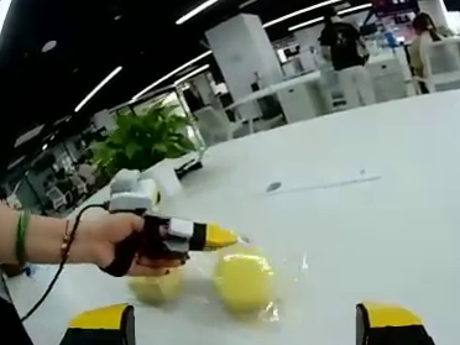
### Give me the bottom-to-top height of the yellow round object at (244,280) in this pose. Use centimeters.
5.8

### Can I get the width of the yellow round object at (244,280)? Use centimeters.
7.4

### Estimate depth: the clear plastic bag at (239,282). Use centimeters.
31.6

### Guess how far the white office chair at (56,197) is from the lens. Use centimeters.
497.6

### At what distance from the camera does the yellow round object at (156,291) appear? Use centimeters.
39.0

